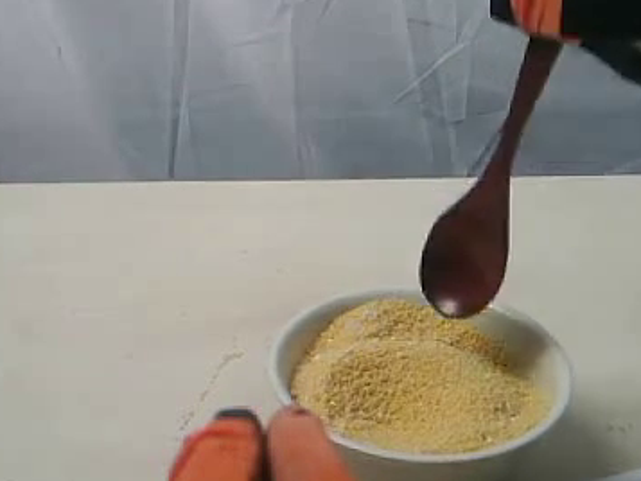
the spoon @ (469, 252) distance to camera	40.2cm.
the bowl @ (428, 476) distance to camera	36.8cm.
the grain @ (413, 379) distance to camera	42.4cm.
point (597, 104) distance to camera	90.0cm.
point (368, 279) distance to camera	59.3cm.
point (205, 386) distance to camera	48.7cm.
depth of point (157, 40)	88.4cm.
